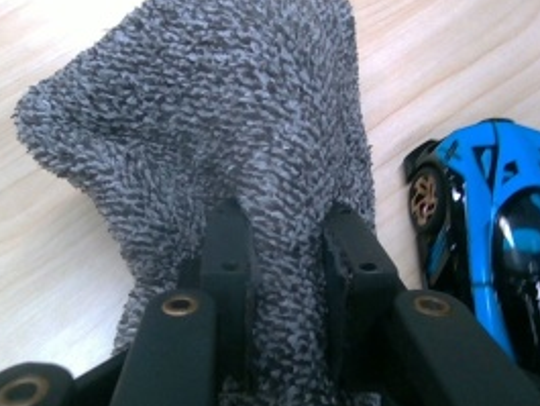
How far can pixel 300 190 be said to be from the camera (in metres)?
0.081

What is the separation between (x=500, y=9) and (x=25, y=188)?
8.54 inches

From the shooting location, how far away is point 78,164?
0.282 ft

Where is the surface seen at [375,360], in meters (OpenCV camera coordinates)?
(0.018, 0.027, 0.076)

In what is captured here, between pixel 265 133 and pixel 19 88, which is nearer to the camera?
pixel 265 133

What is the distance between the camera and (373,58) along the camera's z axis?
0.619ft

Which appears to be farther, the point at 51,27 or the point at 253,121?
the point at 51,27

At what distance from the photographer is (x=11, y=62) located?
0.529 feet

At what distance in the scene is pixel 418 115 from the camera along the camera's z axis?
18.1 cm

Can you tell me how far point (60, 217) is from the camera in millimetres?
142

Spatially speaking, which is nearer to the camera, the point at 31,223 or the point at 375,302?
the point at 375,302

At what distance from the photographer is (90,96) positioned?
0.086 m

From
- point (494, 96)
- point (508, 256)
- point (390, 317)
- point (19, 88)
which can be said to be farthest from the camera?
point (494, 96)

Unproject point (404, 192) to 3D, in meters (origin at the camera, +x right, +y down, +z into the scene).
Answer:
(0.049, -0.004, 0.166)

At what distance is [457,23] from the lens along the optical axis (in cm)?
20.4

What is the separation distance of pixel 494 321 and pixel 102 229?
4.73 inches

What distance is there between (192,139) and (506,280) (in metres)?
0.099

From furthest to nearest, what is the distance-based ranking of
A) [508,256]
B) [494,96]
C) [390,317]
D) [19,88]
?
1. [494,96]
2. [19,88]
3. [508,256]
4. [390,317]

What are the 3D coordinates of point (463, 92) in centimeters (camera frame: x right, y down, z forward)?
(7.9, -4.5, 18.9)

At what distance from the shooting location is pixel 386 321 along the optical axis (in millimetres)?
72

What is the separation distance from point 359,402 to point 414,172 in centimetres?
10.0

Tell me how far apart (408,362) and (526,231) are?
97 millimetres

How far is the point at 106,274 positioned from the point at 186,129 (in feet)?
0.247
